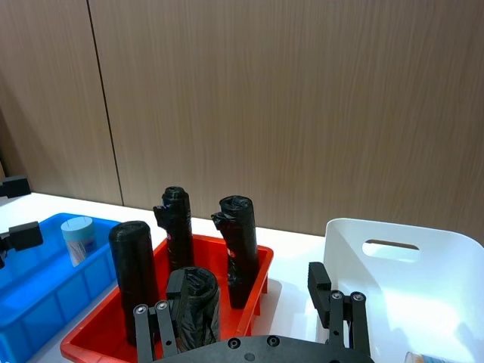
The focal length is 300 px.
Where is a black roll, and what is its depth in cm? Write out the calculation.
Location: (130, 238)
Edges: (119, 285), (156, 280)
Size in pixels = sqrt((156 - 119)**2 + (285 - 280)**2) = 37 px
Physical size ~ 4.1 cm
Depth = focal length * physical size / size in pixels = 300 * 4.1 / 37 = 33.2 cm
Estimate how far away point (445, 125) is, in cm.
48.0
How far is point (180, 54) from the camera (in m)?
0.574
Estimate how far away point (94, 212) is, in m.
0.731
